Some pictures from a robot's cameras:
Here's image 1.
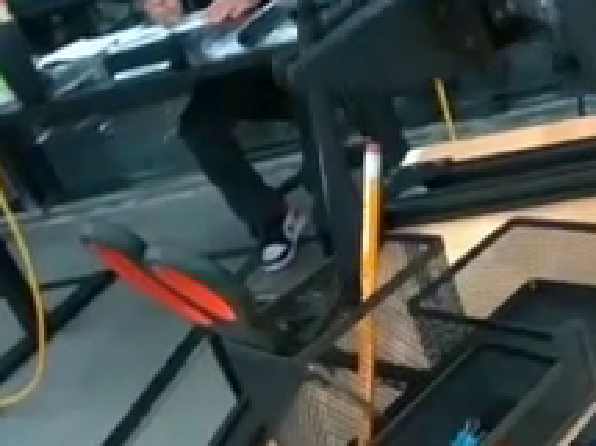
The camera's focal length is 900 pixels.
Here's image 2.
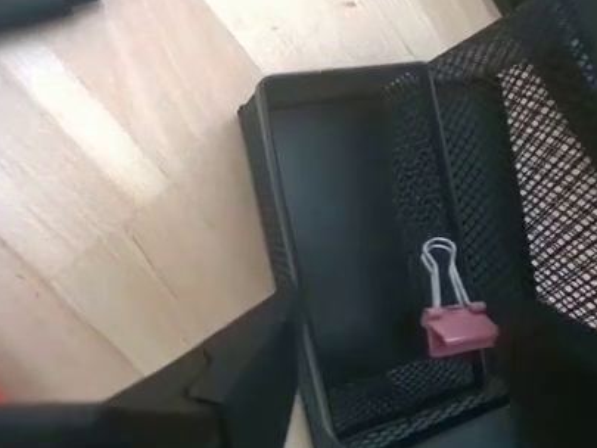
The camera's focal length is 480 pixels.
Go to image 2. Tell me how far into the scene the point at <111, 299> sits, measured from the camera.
~15.2 centimeters
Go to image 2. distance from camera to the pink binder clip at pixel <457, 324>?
~9.5 centimeters
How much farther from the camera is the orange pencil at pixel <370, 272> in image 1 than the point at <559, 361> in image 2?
37.7 centimeters
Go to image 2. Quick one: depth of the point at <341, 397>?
~16.3 centimeters
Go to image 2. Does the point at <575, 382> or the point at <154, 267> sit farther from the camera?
the point at <154, 267>
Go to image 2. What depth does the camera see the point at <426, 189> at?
~15.8 centimeters
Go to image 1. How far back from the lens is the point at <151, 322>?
~284.2 centimeters
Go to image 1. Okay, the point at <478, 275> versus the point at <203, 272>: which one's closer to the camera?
the point at <203, 272>
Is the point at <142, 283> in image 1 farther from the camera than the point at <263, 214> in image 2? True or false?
true
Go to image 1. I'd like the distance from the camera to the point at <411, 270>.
~44.0 centimeters
